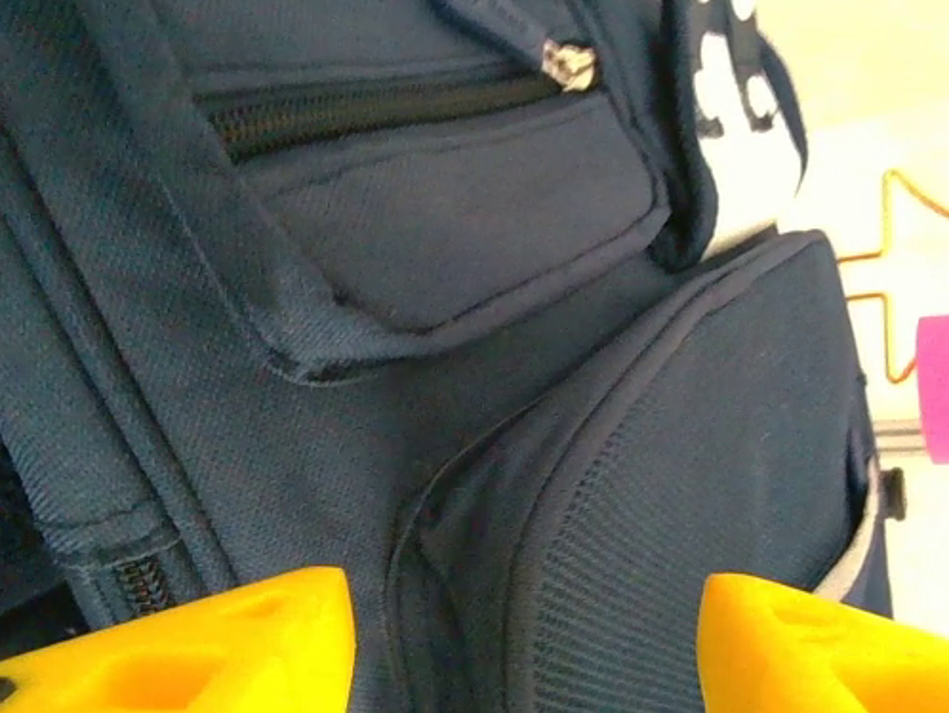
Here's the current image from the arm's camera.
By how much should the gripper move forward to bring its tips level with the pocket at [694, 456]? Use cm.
Depth-wise, along the approach, the pocket at [694, 456] lies in front of the fingers by 7.8 cm.
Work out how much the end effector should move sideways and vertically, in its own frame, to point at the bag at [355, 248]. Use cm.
To line the gripper up with the bag at [355, 248] in its own frame, it should move 2.8 cm left and 3.2 cm up.
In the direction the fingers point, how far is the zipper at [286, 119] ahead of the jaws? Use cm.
Depth-wise, along the approach, the zipper at [286, 119] lies in front of the fingers by 5.3 cm.
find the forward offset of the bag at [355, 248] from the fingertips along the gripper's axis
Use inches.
Ignoring sideways offset, the bag at [355, 248] is ahead of the fingertips along the gripper's axis by 1.8 in.
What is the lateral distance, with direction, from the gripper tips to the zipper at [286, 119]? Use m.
The lateral move that lines the hand up with the zipper at [286, 119] is 0.038 m left.
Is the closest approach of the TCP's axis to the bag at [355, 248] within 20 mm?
No.
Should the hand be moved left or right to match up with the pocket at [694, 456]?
Measured against the claw, the pocket at [694, 456] lies right.
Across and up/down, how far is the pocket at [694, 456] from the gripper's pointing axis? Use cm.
The sideways and vertical offset from the gripper's axis to the pocket at [694, 456] is 3.9 cm right and 3.1 cm down.
